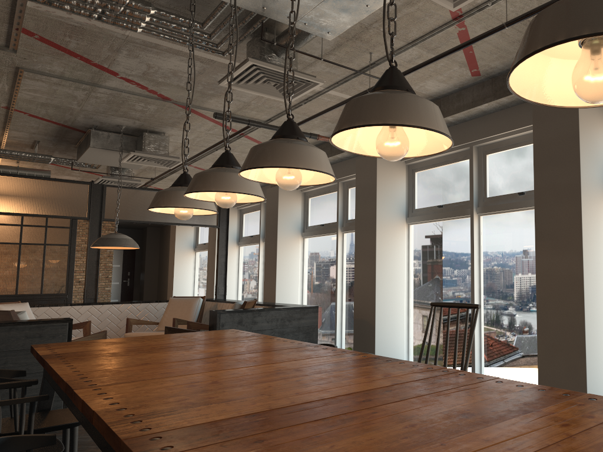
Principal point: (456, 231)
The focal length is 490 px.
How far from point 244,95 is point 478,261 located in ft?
10.1

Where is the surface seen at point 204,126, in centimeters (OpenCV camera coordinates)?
(-323, -133, 626)

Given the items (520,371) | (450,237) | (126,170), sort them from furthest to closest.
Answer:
(126,170)
(450,237)
(520,371)

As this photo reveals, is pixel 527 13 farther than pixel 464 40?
No

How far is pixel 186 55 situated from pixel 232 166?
8.48ft

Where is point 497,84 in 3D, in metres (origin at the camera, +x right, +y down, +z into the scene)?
(0.39, -1.43, 4.77)

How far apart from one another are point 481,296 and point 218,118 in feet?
10.6

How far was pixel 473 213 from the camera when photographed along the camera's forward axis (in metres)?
5.37

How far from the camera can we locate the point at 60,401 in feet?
13.7

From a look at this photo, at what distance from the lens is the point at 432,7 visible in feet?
11.6

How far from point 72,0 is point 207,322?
19.6 ft

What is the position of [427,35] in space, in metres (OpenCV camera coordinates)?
(-0.24, -1.57, 3.92)

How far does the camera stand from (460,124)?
18.0ft

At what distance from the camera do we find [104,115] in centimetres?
577

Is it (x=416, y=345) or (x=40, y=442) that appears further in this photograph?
(x=416, y=345)

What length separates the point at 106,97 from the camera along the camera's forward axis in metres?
5.23

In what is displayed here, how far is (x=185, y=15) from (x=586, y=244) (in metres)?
3.49

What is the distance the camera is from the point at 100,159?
6931 millimetres

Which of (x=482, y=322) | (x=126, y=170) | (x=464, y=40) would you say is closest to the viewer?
(x=464, y=40)

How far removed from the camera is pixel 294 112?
575 centimetres

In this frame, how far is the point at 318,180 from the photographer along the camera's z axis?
6.79 feet

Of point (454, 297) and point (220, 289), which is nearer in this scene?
point (454, 297)

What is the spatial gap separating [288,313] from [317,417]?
15.2 ft
